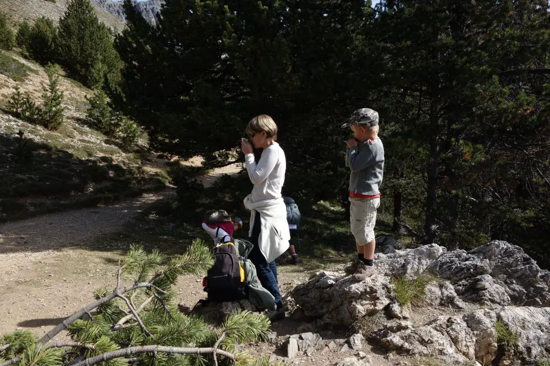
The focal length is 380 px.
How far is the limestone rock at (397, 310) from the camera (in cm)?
362.9
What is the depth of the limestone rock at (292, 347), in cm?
325.6
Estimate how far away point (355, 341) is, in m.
3.32
